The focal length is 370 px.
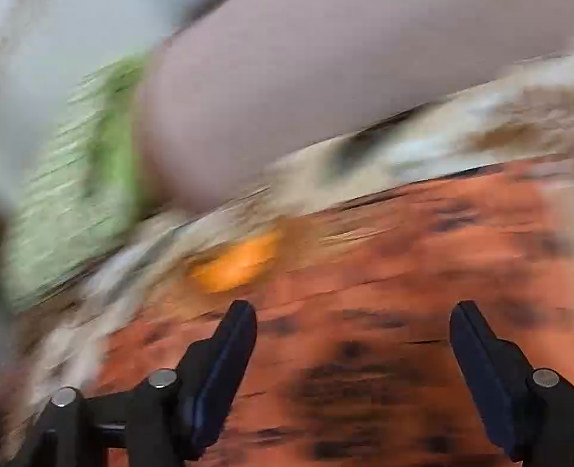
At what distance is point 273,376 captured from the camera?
269mm

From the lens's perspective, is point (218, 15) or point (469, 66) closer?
point (469, 66)

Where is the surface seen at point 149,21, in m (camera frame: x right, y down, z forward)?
(-0.300, -0.418, 0.620)

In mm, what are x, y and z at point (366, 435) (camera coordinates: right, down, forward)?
(44, 127, 201)

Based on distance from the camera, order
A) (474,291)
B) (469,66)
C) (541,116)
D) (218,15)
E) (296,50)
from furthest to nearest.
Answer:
(218,15)
(296,50)
(469,66)
(541,116)
(474,291)

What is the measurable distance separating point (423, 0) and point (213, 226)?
0.379 m

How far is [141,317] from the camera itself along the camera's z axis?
0.452m

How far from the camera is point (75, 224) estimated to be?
0.512m

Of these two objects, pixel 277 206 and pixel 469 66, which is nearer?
pixel 469 66

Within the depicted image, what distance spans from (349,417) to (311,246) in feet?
0.489

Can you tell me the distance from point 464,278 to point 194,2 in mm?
513

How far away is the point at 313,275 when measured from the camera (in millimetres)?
297

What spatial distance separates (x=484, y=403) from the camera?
0.075 m

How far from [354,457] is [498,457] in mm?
89

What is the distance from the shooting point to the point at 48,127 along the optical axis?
862mm

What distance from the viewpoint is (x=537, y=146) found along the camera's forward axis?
9.28 inches

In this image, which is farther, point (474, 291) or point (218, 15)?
point (218, 15)

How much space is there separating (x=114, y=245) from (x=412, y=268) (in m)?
0.450

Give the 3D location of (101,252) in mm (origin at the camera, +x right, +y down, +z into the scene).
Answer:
(-296, 34, 528)

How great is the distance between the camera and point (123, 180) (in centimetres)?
53.5

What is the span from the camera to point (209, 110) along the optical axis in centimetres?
44.8

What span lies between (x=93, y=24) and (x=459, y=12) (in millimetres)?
732

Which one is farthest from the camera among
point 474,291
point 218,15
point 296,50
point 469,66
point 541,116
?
point 218,15
